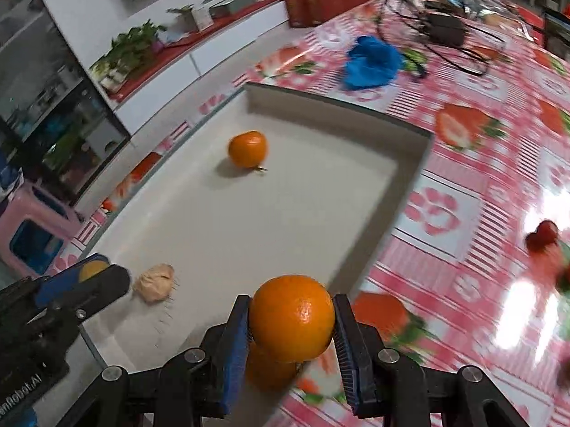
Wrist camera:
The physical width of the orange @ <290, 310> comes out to 3.2 centimeters.
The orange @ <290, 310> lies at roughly 9.6 centimeters from the camera.
